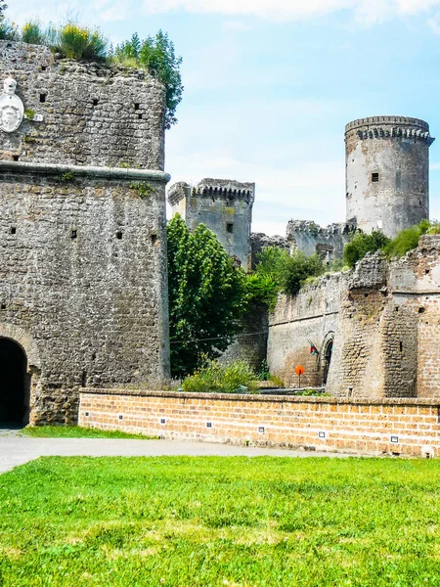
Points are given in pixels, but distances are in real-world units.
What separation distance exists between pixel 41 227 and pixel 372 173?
46835 millimetres

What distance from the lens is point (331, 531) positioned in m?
6.40

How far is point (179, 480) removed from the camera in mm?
8812

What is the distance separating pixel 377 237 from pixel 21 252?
34898 millimetres

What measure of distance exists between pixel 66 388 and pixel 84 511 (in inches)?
442

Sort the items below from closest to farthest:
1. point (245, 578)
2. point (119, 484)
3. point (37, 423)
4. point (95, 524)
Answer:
point (245, 578) → point (95, 524) → point (119, 484) → point (37, 423)

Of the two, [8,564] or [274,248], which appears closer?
[8,564]

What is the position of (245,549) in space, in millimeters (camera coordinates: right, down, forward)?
(176, 1735, 5910)

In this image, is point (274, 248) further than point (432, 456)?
Yes

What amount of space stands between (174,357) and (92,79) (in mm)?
14401

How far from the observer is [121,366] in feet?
60.1

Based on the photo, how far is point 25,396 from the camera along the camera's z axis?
18719 millimetres

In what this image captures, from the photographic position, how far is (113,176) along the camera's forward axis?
18.7 meters

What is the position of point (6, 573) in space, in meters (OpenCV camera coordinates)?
(-1.29, 1.70, 5.27)

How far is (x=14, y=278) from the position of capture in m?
18.1

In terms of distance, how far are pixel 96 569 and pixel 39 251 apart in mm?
13505

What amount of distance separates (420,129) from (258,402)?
174 feet

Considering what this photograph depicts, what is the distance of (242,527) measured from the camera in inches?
257

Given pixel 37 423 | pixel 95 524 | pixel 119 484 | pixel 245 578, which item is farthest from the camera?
pixel 37 423

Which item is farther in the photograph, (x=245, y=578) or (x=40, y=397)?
(x=40, y=397)

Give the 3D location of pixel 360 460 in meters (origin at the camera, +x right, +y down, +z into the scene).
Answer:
(1.78, 2.12, 11.07)

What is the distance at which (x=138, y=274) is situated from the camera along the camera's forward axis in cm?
1867

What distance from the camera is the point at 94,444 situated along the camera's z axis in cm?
1361
